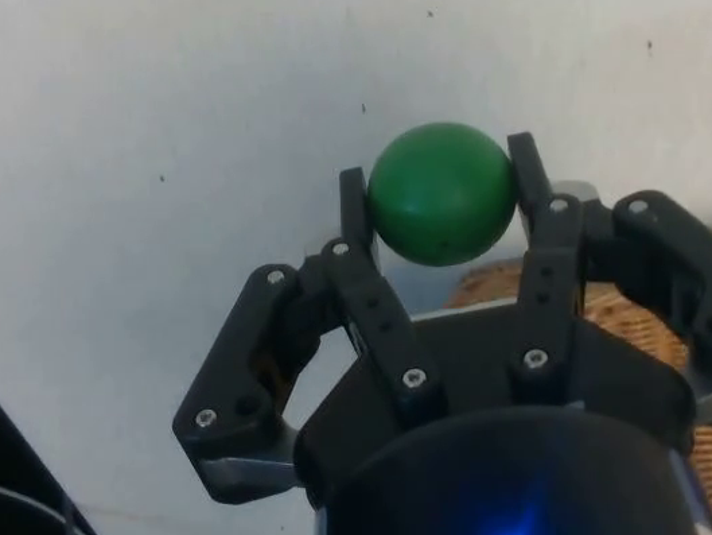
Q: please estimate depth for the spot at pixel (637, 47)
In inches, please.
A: ~14.0 inches
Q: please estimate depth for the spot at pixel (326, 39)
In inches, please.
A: ~14.4 inches
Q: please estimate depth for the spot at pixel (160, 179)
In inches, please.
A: ~16.7 inches
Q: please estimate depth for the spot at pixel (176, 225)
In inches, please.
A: ~17.4 inches
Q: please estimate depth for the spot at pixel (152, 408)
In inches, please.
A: ~21.6 inches
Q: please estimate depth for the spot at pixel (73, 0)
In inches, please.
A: ~14.4 inches
